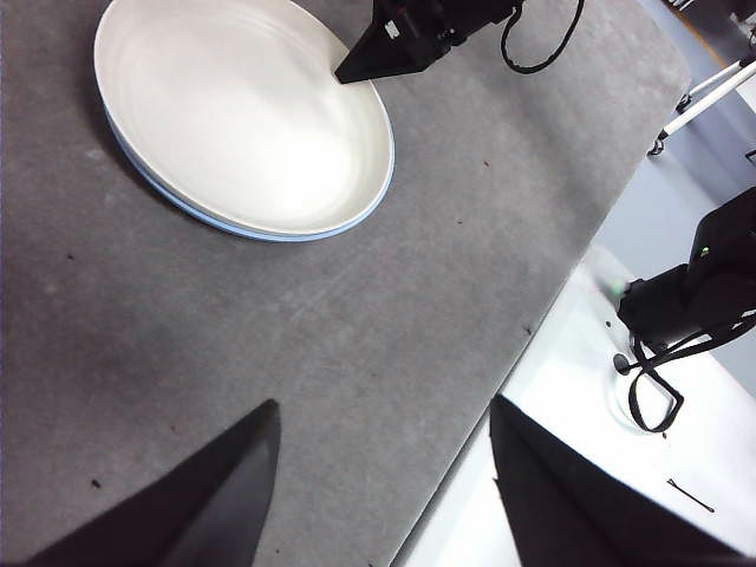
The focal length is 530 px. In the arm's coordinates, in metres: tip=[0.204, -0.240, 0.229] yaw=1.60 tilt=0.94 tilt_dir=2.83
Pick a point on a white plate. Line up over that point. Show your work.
White plate: pixel (232, 112)
Going straight down, the gripper lands at: (227, 511)
Offset right in the image ≈ -0.037 m
Offset up in the image ≈ 0.257 m
Image right, in the arm's axes = (cos(yaw), sin(yaw)) = (cos(1.60), sin(1.60)) = (-0.029, 1.000)
Image up, in the arm's axes = (-sin(yaw), cos(yaw)) = (-1.000, -0.029)
Move = offset right * image right + offset up * image up = -0.037 * (-0.029, 1.000) + 0.257 * (-1.000, -0.029) = (-0.256, -0.044) m
New position = tip + move = (0.204, -0.240) + (-0.256, -0.044) = (-0.052, -0.284) m
Length of the move = sqrt((-0.256)^2 + (-0.044)^2) = 0.260 m
Already lined up (within 0.02 m)? 0.260 >= 0.02, so no
